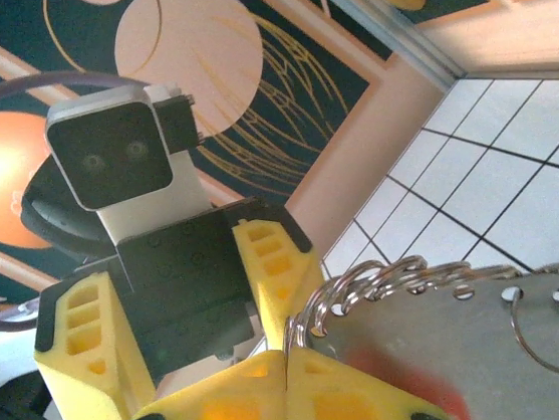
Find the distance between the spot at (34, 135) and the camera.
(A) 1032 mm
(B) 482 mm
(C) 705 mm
(C)
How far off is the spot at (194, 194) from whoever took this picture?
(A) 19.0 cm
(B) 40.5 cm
(A)
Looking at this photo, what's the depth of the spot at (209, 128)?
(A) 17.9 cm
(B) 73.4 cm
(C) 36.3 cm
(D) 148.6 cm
(B)
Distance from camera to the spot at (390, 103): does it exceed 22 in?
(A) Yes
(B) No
(A)
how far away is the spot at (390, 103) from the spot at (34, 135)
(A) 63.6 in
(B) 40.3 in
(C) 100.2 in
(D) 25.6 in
(D)
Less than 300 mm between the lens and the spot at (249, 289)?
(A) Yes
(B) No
(A)
